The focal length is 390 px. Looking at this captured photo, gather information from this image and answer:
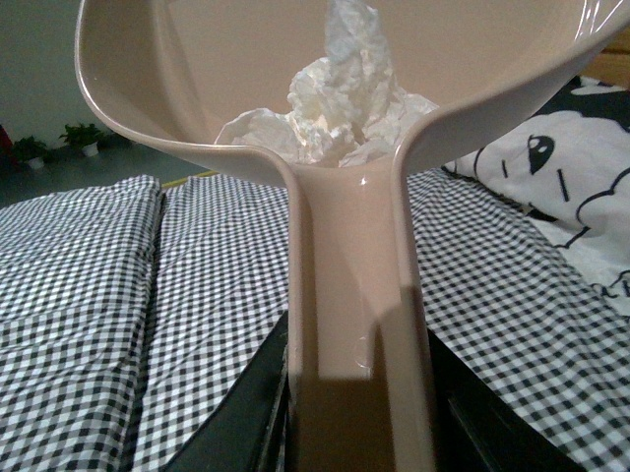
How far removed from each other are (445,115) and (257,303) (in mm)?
679

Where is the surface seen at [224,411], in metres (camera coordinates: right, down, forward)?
(-0.015, 0.028, 0.064)

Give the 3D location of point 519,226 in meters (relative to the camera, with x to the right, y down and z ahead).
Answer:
(0.398, -0.028, 0.759)

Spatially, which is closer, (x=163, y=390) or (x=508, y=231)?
(x=163, y=390)

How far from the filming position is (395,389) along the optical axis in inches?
3.03

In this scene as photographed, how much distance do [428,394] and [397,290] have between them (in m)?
0.02

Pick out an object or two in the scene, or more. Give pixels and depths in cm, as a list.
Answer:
- beige dustpan (197, 88): 19.9 cm
- trash (340, 109): 15.3 cm

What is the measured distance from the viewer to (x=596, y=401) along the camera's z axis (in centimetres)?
45.5

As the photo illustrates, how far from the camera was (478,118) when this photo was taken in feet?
0.31

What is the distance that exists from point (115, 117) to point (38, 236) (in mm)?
1079

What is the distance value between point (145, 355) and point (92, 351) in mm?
89

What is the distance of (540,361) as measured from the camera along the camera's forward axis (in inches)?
20.23

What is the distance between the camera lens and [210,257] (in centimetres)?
91.8

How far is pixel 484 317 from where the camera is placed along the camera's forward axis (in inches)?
23.36

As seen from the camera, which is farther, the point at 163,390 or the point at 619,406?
the point at 163,390

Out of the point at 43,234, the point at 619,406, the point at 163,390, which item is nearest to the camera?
the point at 619,406

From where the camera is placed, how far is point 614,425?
0.43 m

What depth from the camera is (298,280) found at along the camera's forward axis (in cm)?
8.4
